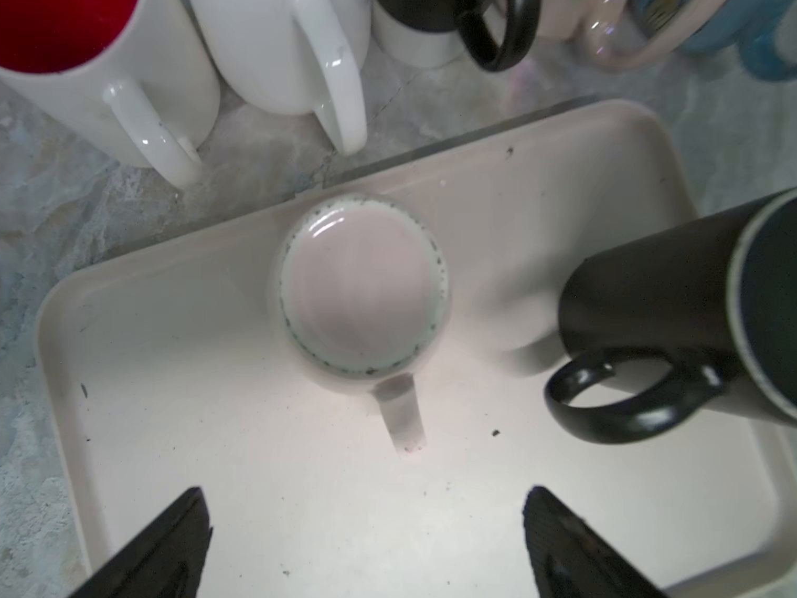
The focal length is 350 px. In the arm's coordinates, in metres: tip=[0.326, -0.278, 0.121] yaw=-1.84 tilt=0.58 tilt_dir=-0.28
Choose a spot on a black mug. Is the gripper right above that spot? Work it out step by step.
Black mug: at (739, 296)
Spot straight below the gripper: (358, 421)
Offset right in the image: about 0.124 m
Offset up in the image: about 0.055 m
Image right, in the arm's axes = (cos(yaw), sin(yaw)) = (cos(-1.84), sin(-1.84)) = (-0.266, -0.964)
Image up, in the arm's axes = (-sin(yaw), cos(yaw)) = (0.964, -0.266)
Move = offset right * image right + offset up * image up = 0.124 * (-0.266, -0.964) + 0.055 * (0.964, -0.266) = (0.020, -0.134) m
New position = tip + move = (0.326, -0.278) + (0.020, -0.134) = (0.346, -0.412) m
Length of the move = sqrt(0.020^2 + (-0.134)^2) = 0.135 m
Lined up (within 0.02 m)? 0.135 >= 0.02, so no
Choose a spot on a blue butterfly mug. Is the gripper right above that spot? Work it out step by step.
Blue butterfly mug: at (746, 20)
Spot straight below the gripper: (358, 421)
Offset right in the image: about 0.216 m
Offset up in the image: about 0.207 m
Image right, in the arm's axes = (cos(yaw), sin(yaw)) = (cos(-1.84), sin(-1.84)) = (-0.266, -0.964)
Image up, in the arm's axes = (-sin(yaw), cos(yaw)) = (0.964, -0.266)
Move = offset right * image right + offset up * image up = 0.216 * (-0.266, -0.964) + 0.207 * (0.964, -0.266) = (0.142, -0.263) m
New position = tip + move = (0.326, -0.278) + (0.142, -0.263) = (0.468, -0.541) m
Length of the move = sqrt(0.142^2 + (-0.263)^2) = 0.299 m
Lined up (within 0.02 m)? 0.299 >= 0.02, so no
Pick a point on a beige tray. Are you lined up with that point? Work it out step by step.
Beige tray: at (183, 405)
Spot straight below the gripper: (358, 421)
Offset right in the image: about -0.099 m
Offset up in the image: about 0.008 m
Image right, in the arm's axes = (cos(yaw), sin(yaw)) = (cos(-1.84), sin(-1.84)) = (-0.266, -0.964)
Image up, in the arm's axes = (-sin(yaw), cos(yaw)) = (0.964, -0.266)
Move = offset right * image right + offset up * image up = -0.099 * (-0.266, -0.964) + 0.008 * (0.964, -0.266) = (0.034, 0.093) m
New position = tip + move = (0.326, -0.278) + (0.034, 0.093) = (0.360, -0.185) m
Length of the move = sqrt(0.034^2 + 0.093^2) = 0.099 m
Lined up (within 0.02 m)? 0.099 >= 0.02, so no
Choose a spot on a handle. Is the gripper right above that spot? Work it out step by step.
Handle: at (630, 420)
Spot straight below the gripper: (358, 421)
Offset right in the image: about 0.102 m
Offset up in the image: about 0.014 m
Image right, in the arm's axes = (cos(yaw), sin(yaw)) = (cos(-1.84), sin(-1.84)) = (-0.266, -0.964)
Image up, in the arm's axes = (-sin(yaw), cos(yaw)) = (0.964, -0.266)
Move = offset right * image right + offset up * image up = 0.102 * (-0.266, -0.964) + 0.014 * (0.964, -0.266) = (-0.014, -0.102) m
New position = tip + move = (0.326, -0.278) + (-0.014, -0.102) = (0.312, -0.380) m
Length of the move = sqrt((-0.014)^2 + (-0.102)^2) = 0.103 m
Lined up (within 0.02 m)? 0.103 >= 0.02, so no
